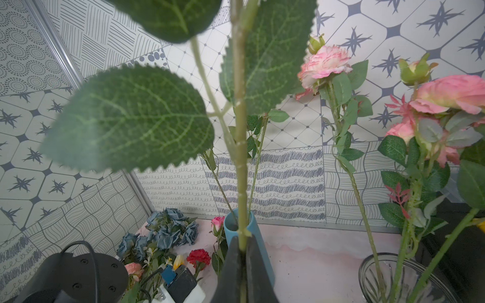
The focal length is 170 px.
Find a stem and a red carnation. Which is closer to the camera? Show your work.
Stem: at (421, 282), depth ≈ 22.4 cm
Red carnation: at (199, 258), depth ≈ 50.8 cm
Comparison: 22.4 < 50.8
Closer to the camera: stem
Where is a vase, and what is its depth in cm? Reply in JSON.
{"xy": [437, 293], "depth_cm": 21.4}
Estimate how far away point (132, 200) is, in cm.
79.9
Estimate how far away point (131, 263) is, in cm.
53.0
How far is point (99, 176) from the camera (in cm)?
67.9
